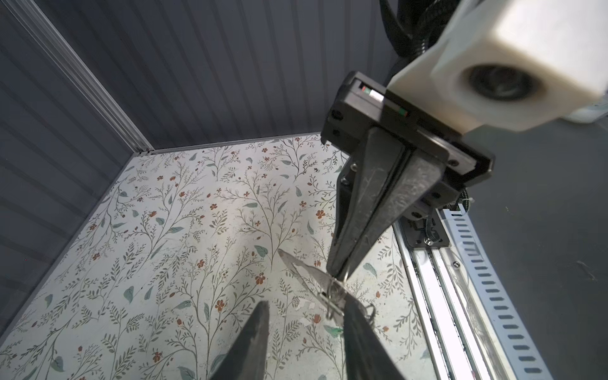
What's the camera's distance to point (405,211), in m?
Point (405,211) sits 0.117 meters from the camera.
What's the camera's distance to point (203,195), in m?
Point (203,195) sits 0.523 meters from the camera.
What's the camera's distance to point (384,290), in m?
Point (384,290) sits 0.342 meters from the camera.
What's the camera's distance to point (66,357), in m?
Point (66,357) sits 0.345 meters from the camera.
What's the camera's distance to point (185,350), in m?
Point (185,350) sits 0.328 meters from the camera.
What's the camera's distance to point (250,237), in m?
Point (250,237) sits 0.432 meters from the camera.
Estimate how far from the lens point (117,105) is. I need it in m.
The z-distance from the camera to point (117,105) is 0.626 meters.
Please determine how far apart point (185,350) and point (203,195) are. I need it in m.
Point (185,350) and point (203,195) are 0.299 meters apart.
